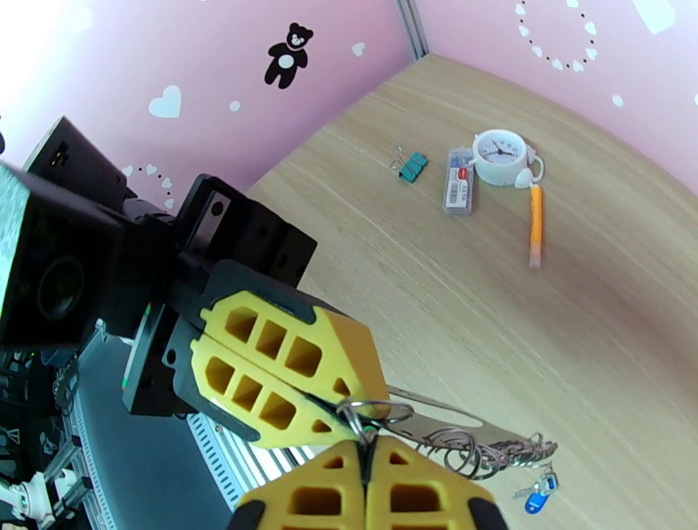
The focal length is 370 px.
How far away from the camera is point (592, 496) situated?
287 mm

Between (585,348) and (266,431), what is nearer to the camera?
(266,431)

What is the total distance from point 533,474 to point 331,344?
36.3cm

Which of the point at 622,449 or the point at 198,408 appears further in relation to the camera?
the point at 622,449

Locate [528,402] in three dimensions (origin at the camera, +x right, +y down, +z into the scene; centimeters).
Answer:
(19.2, 14.7, 37.3)

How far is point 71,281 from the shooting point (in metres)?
0.071

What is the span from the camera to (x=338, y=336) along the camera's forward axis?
0.106 meters

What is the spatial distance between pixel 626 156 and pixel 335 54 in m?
0.638

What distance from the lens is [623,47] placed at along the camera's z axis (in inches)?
13.75

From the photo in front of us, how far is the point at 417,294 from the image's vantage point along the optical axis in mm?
486

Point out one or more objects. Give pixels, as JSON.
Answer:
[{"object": "keyring", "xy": [377, 410]}]

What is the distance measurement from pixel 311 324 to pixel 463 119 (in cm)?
62.3

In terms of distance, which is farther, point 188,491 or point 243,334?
point 188,491

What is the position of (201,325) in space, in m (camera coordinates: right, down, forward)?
(-0.053, 0.017, 0.112)

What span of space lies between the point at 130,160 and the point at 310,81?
42.2 cm

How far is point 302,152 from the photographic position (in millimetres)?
712

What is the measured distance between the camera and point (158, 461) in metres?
0.484

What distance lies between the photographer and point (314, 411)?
0.103 meters
